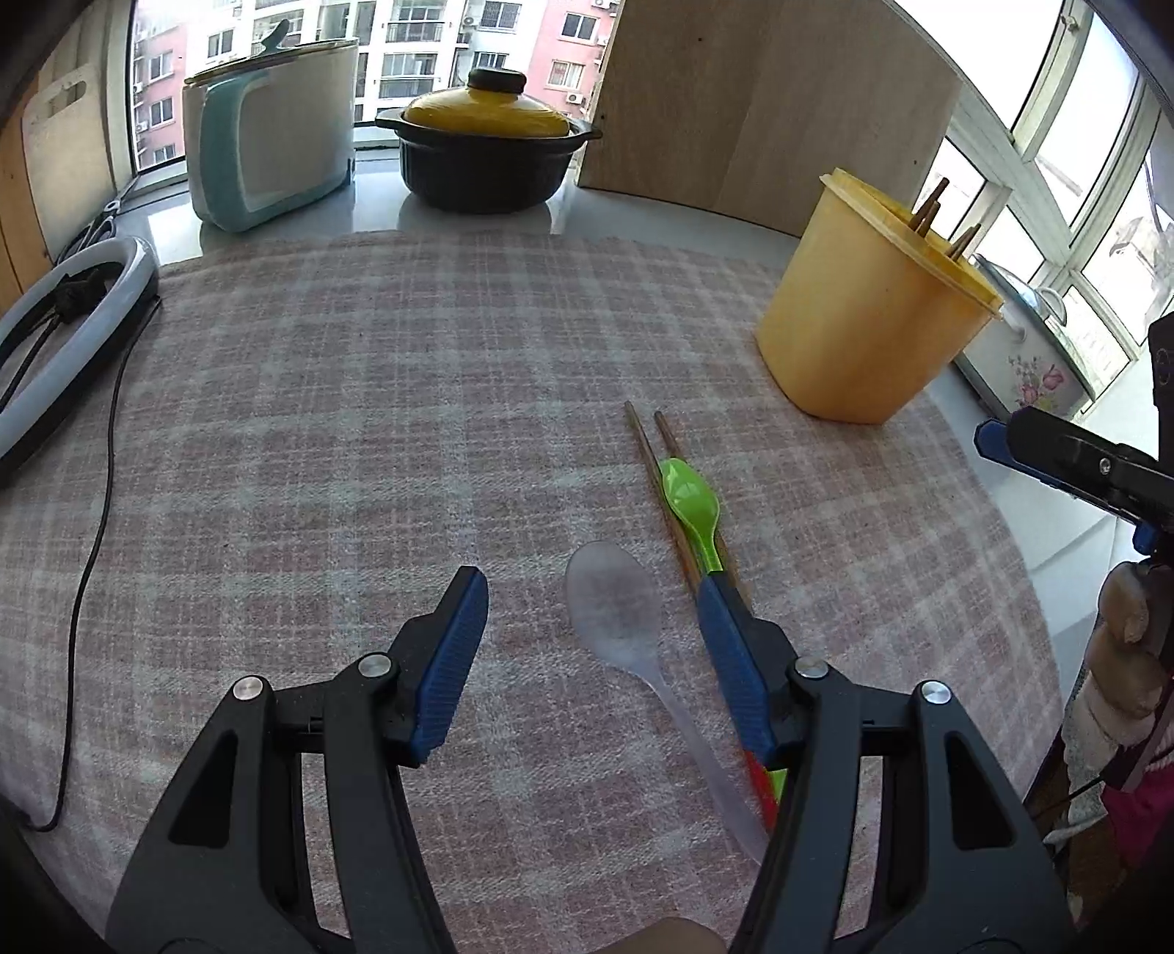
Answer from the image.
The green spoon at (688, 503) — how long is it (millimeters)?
Approx. 55 millimeters.

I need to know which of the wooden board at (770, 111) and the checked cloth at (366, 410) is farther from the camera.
The wooden board.

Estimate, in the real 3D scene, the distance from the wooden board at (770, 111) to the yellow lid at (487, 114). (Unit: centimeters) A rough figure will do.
Approx. 34 centimeters.

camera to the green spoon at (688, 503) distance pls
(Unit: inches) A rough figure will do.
Approx. 8 inches.

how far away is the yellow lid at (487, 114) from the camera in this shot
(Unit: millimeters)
Approx. 264 millimeters.

